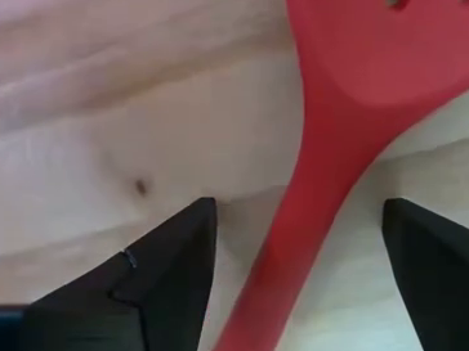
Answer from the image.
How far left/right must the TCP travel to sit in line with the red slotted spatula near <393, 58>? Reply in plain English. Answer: The left/right displacement of the red slotted spatula near <393, 58> relative to the tool tip is 0.7 in right.
